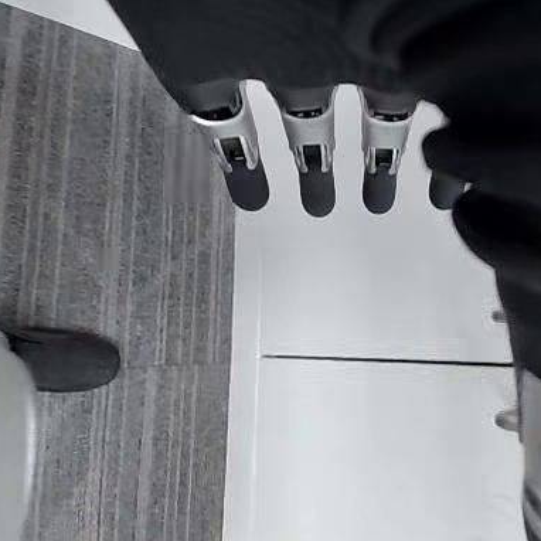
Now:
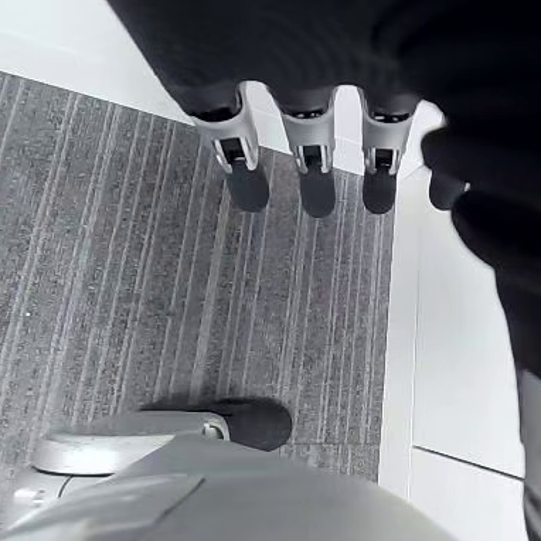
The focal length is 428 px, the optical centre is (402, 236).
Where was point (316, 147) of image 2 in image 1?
on the gripper
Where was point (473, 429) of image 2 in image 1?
[318, 328]
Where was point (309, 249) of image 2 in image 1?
[133, 153]
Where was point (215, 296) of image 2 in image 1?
[5, 201]
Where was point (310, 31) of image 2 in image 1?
on the gripper
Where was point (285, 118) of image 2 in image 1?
on the gripper
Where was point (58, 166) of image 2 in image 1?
out of view
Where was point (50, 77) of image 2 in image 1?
out of view
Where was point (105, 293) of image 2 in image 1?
out of view
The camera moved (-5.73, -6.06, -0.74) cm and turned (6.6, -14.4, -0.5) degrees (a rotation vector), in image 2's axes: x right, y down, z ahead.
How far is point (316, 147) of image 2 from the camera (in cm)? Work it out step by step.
Match in image 1: it moves with the camera, so can't triangulate
Estimated depth ≈ 16.0 cm
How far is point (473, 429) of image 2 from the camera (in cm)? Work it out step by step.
Match in image 1: (318, 328)
Lens distortion: small
With the camera's turn undone = (318, 328) rotated by (-6.6, 14.4, 0.5) degrees = (425, 379)
Shift in y = 379 - 429 = -50 px
Pixels from centre = 379 - 236 = 143 px
Depth = (focal length · move down - pixels from centre · move ahead) / shift = (428 · (-6.06) - 143 · (-0.74)) / (-50) = (-2593.68 - (-105.82)) / (-50) = -2487.86 / (-50) = 49.8 cm
